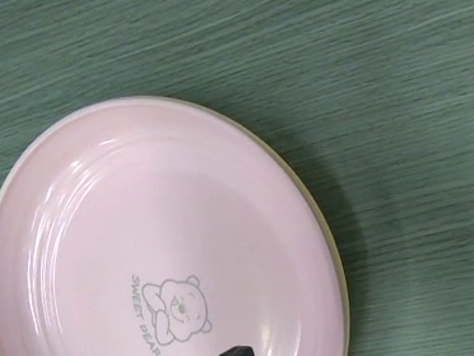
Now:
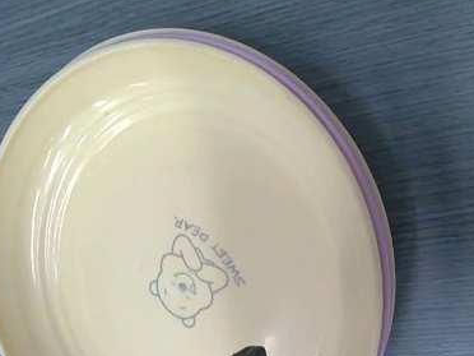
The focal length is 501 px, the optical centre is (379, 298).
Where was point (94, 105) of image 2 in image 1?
[74, 163]
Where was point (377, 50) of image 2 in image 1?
[326, 101]
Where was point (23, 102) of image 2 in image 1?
[8, 169]
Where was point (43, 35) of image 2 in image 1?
[27, 108]
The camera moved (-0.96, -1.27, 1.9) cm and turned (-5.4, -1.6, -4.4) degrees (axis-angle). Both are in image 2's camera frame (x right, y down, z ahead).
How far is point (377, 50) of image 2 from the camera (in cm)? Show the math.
Same point in image 1: (326, 101)
Lens distortion: small
Corrected for the turn = (326, 101) rotated by (5.4, 1.6, 4.4) degrees = (356, 42)
Parallax in x = 356 - 377 = -21 px
Pixels from centre = 356 - 379 = -23 px
Depth = (focal length × move right - pixels from centre × move ahead) / parallax = (501 × (-0.96) - (-23) × 1.9) / (-21) = (-480.96 - (-43.7)) / (-21) = -437.26 / (-21) = 20.8 cm
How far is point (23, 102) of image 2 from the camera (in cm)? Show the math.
Same point in image 1: (8, 169)
Lens distortion: too large to triangulate
Depth by eye ≈ 25.4 cm
